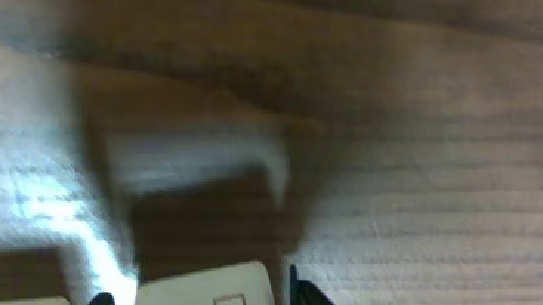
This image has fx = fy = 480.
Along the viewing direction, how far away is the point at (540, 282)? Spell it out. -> One hundred twenty millimetres.
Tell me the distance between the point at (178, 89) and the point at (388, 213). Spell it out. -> Fifty-two millimetres.
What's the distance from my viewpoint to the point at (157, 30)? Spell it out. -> Eighty-four millimetres.
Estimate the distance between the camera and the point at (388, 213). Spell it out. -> One hundred seven millimetres.
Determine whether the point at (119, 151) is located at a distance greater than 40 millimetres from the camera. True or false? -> True.
